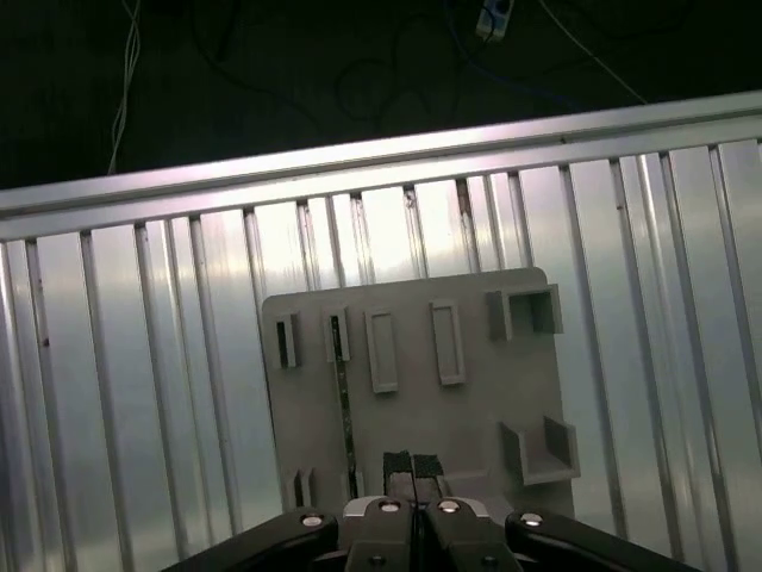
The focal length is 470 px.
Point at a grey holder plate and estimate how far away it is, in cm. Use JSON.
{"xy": [448, 356], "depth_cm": 33.0}
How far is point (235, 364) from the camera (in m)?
0.341
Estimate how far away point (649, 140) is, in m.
0.356
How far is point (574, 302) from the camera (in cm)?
35.1
